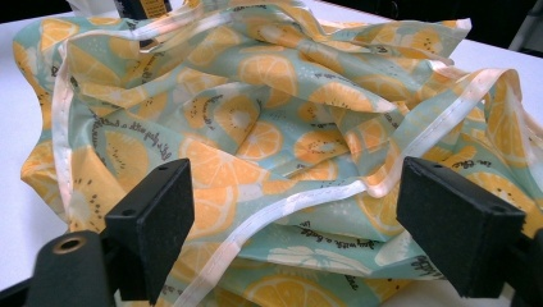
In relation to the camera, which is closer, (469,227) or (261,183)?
(469,227)

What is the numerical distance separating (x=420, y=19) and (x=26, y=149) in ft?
6.992

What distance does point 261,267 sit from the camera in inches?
5.11

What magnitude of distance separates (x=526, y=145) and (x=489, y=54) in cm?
29.0

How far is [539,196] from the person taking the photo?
0.357 ft

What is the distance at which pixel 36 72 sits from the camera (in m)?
0.148

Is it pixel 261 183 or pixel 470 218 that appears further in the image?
pixel 261 183

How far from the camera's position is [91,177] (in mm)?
109

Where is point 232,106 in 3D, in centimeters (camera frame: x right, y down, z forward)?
(-2.9, -3.5, 21.2)

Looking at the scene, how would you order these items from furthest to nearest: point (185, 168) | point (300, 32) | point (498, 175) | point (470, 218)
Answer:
1. point (300, 32)
2. point (498, 175)
3. point (185, 168)
4. point (470, 218)

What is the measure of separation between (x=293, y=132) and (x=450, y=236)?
158mm

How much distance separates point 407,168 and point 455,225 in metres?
0.022

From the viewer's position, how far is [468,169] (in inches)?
4.79

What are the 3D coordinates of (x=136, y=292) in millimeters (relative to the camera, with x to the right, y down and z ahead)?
(-30, 31, 62)

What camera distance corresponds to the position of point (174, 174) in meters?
0.080

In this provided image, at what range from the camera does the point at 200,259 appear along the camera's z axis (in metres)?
0.106

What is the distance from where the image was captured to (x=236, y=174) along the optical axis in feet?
0.469

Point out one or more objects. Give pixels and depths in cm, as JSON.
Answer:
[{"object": "fabric", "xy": [269, 127], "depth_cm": 22.2}]
